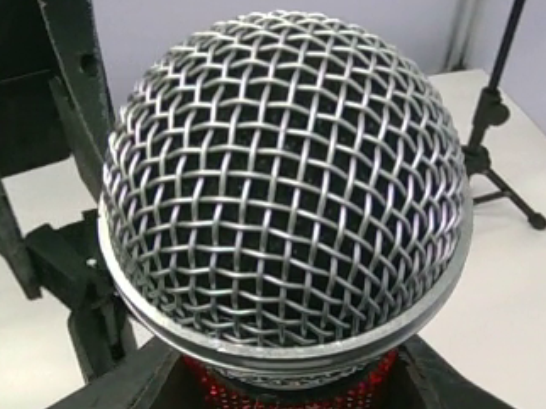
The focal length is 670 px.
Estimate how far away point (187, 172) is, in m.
0.08
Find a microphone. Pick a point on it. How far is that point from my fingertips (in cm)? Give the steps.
Where the fingertips would meet: at (293, 335), depth ≈ 14.9 cm
Microphone: at (287, 212), depth ≈ 7.7 cm
Forward = object depth − fingertip depth = 7.7 − 14.9 = -7.2 cm
Right of the fingertips ≈ 0.1 cm
Down from the fingertips ≈ -2.3 cm
Total distance = √(forward² + right² + down²) = √((-7.2)² + 0.1² + (-2.3)²) = 7.6 cm
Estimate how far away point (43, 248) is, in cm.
25.1
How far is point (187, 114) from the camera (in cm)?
8.2
